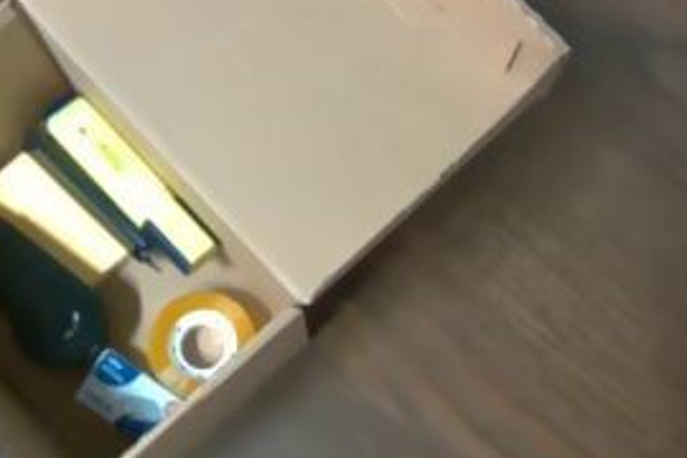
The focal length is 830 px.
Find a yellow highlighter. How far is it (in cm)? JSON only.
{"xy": [123, 176], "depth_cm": 41.6}
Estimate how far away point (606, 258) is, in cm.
44.2
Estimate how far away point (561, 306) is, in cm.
43.9
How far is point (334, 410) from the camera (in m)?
0.434
